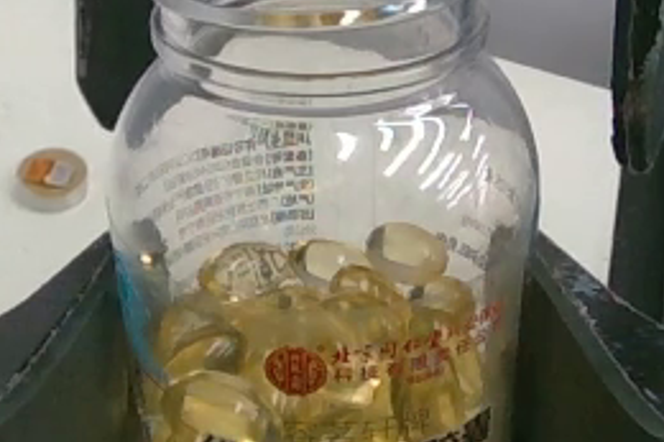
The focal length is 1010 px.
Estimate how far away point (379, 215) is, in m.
0.106
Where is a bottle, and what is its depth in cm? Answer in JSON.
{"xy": [323, 162], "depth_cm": 10.4}
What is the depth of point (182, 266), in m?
0.109
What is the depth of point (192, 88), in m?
0.105
